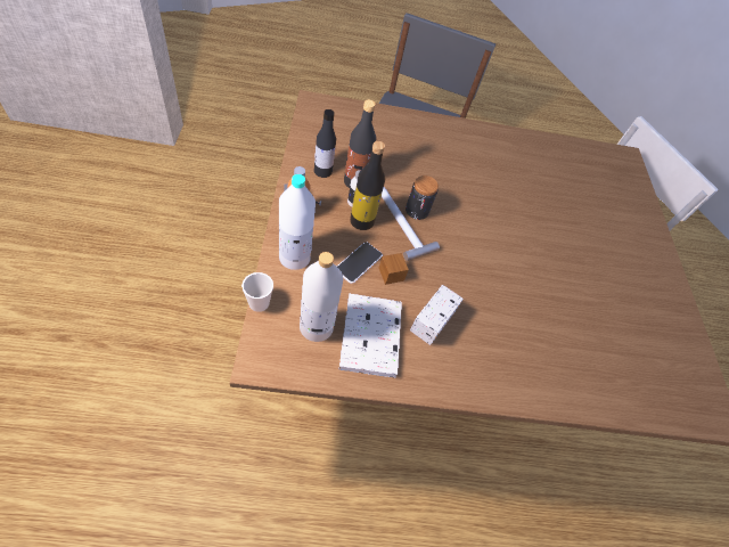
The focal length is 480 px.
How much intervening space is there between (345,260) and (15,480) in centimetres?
140.8

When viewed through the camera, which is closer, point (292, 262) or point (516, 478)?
point (292, 262)

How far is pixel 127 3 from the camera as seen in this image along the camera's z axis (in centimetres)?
198.6

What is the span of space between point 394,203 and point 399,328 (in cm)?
43.6

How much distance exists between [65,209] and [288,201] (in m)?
1.718

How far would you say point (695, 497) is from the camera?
197.3 centimetres

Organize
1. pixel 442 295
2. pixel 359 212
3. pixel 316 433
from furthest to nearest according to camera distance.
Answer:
1. pixel 316 433
2. pixel 359 212
3. pixel 442 295

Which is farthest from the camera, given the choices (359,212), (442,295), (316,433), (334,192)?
(316,433)

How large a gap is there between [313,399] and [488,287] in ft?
3.063

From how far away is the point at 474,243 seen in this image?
4.860 ft

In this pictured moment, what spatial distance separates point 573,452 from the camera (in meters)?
2.000

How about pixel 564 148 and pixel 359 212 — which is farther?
pixel 564 148

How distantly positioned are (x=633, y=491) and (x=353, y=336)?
1526 mm

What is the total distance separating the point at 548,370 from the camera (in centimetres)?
127.4

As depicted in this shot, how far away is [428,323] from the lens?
47.89 inches

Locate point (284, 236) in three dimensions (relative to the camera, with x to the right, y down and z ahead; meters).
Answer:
(-0.205, -0.095, 1.223)

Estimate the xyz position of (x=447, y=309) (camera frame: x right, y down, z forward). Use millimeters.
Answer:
(215, 94, 1247)

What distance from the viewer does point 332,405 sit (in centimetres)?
196.2

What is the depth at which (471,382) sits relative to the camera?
4.013 feet

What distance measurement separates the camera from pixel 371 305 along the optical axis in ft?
4.187

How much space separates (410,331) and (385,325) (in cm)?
7.6

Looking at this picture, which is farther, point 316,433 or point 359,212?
point 316,433

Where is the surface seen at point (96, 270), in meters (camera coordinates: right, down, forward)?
(-1.200, -0.013, 2.138)
